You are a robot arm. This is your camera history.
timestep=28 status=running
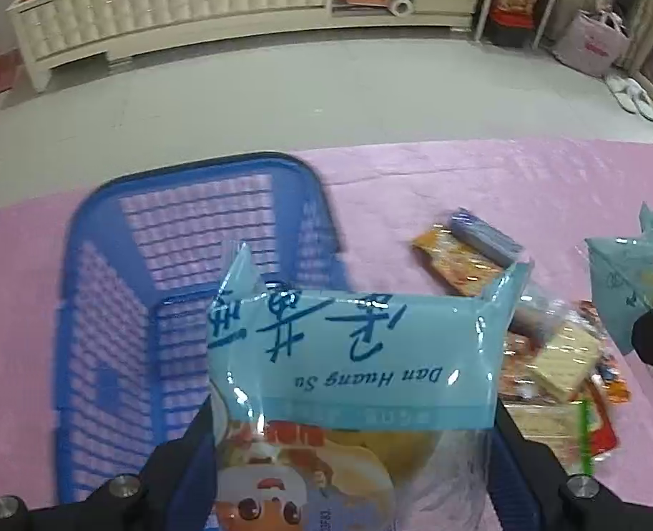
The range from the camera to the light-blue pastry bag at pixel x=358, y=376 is 0.088 m.
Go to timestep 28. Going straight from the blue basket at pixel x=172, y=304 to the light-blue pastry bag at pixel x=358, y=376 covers 0.292 m.
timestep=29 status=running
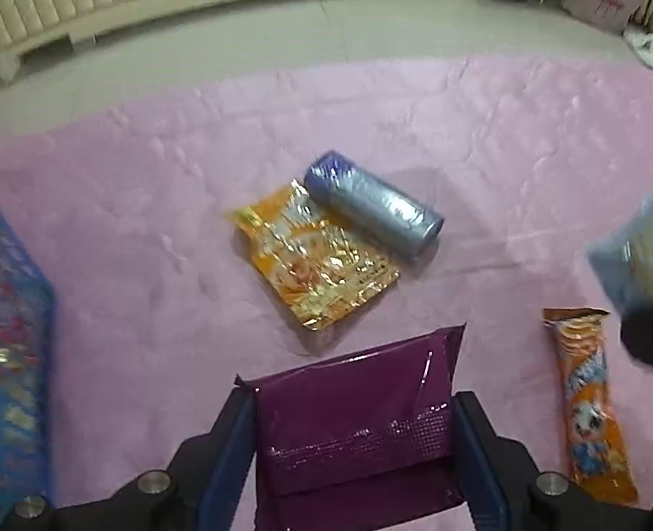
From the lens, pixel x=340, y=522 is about 0.096 m away.
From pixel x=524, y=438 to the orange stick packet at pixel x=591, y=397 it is 0.036 m.
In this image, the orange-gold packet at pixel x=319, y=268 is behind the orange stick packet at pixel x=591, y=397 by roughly 0.054 m.
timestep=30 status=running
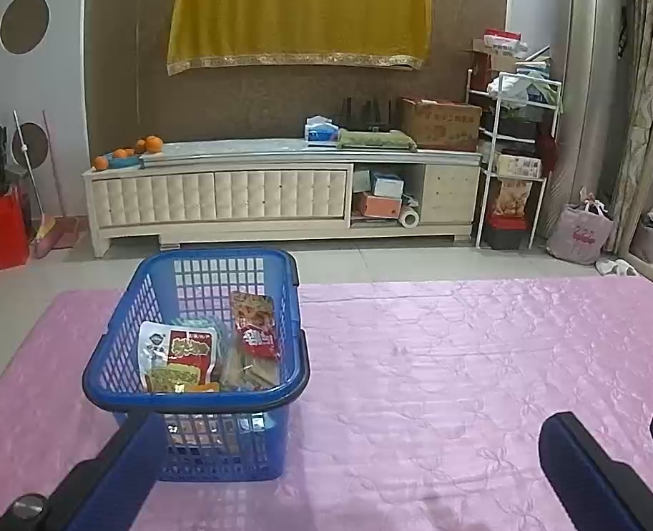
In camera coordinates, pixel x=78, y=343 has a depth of 0.509 m.
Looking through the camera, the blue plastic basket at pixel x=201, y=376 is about 0.406 m away.
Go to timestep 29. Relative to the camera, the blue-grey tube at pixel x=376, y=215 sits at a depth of 0.225 m.
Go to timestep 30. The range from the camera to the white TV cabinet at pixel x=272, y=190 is 1.701 m.
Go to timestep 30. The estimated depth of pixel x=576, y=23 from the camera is 1.492 m.
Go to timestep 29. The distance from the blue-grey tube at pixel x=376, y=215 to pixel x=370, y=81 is 0.136 m.
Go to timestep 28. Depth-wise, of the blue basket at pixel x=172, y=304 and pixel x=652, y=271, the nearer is pixel x=652, y=271.
